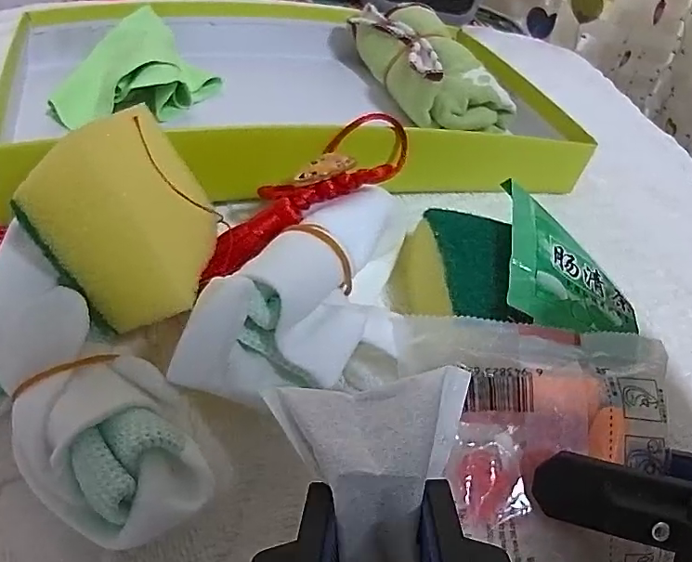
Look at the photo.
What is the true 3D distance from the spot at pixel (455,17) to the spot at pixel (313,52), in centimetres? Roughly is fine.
23 cm
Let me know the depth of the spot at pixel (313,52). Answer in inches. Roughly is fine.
13 in
